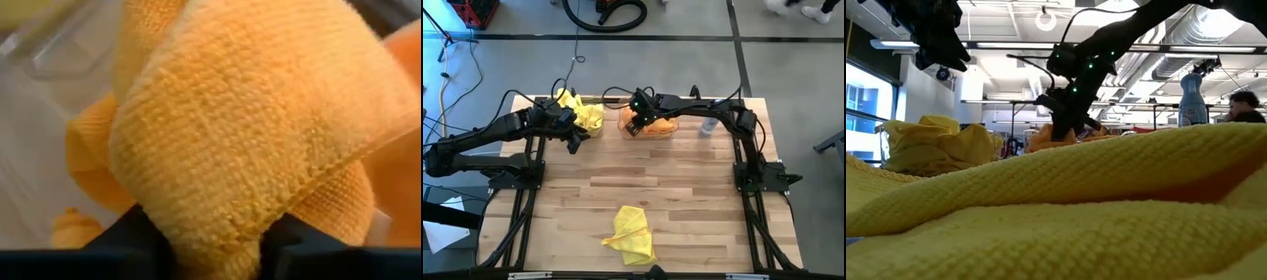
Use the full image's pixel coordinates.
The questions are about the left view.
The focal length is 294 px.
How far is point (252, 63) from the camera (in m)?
0.069
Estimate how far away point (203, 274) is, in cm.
6.7
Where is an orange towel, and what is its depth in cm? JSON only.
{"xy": [257, 129], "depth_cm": 6.8}
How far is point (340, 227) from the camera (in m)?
0.080
